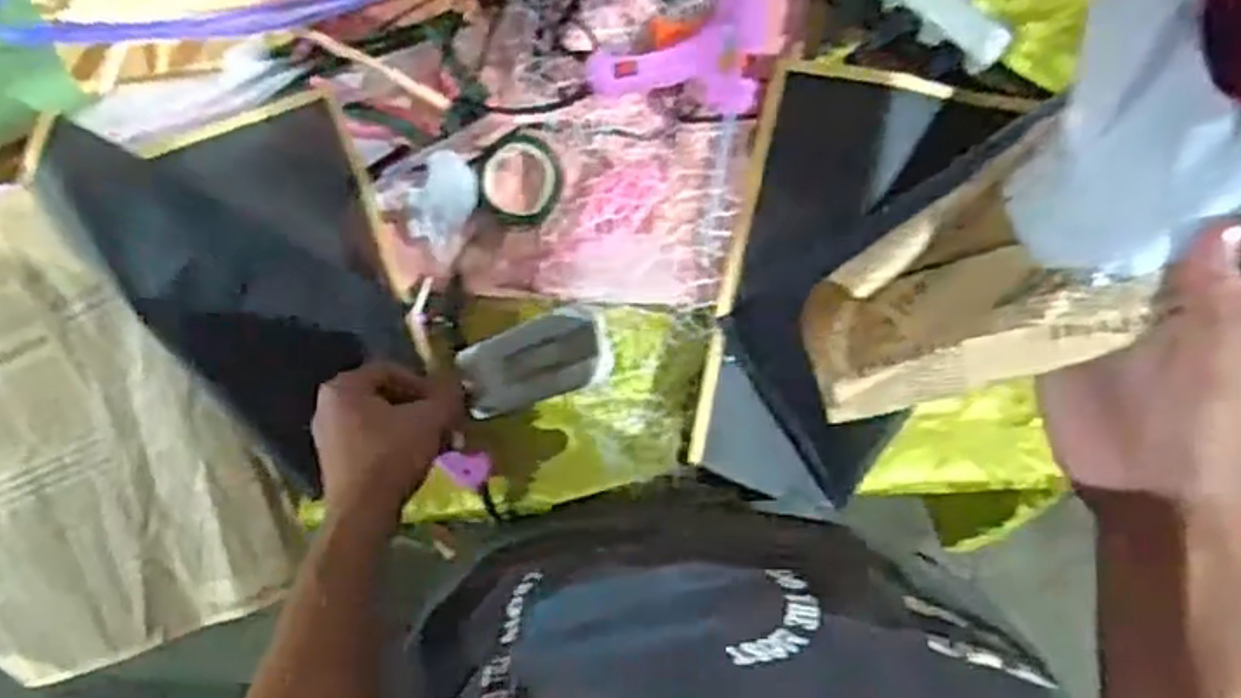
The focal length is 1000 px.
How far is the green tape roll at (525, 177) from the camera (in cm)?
69.9
